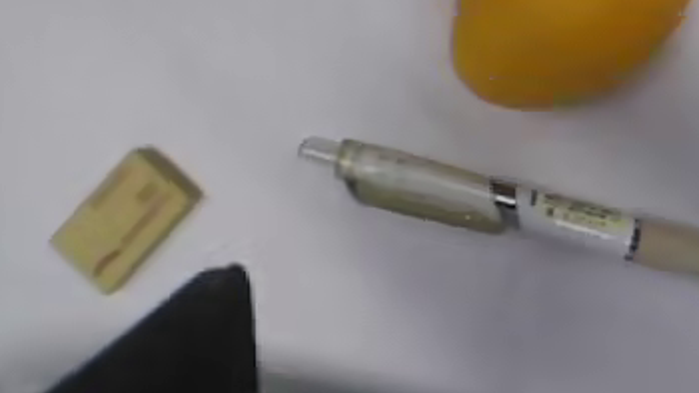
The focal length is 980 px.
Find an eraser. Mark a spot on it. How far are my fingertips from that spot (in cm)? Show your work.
Where the fingertips would meet: at (508, 332), depth ≈ 12.0 cm
Eraser: at (126, 216), depth ≈ 25.3 cm
Ahead = object depth - fingertip depth = 25.3 - 12.0 = 13.3 cm
Right of the fingertips ≈ -9.5 cm
Down from the fingertips ≈ 0.5 cm
Distance = sqrt(ahead^2 + right^2 + down^2) = sqrt(13.3^2 + (-9.5)^2 + 0.5^2) = 16.4 cm
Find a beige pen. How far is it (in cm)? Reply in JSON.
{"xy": [540, 212], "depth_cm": 26.0}
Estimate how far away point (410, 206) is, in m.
0.259
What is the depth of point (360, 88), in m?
0.269
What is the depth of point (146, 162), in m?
0.257
